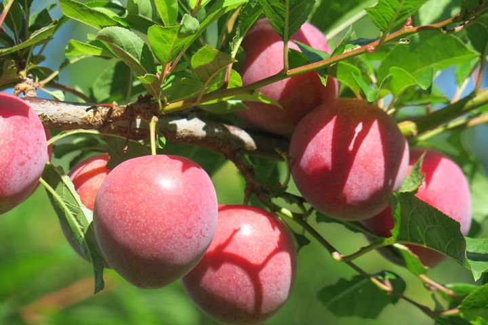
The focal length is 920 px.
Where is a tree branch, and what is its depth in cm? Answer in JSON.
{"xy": [165, 124], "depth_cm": 39.2}
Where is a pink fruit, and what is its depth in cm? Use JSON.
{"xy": [154, 219], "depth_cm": 33.8}
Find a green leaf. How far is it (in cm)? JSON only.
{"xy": [74, 218], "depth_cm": 37.3}
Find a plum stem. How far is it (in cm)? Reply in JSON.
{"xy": [360, 251], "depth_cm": 39.6}
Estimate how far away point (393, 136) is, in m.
0.393
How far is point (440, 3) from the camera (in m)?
0.470
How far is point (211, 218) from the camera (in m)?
0.350
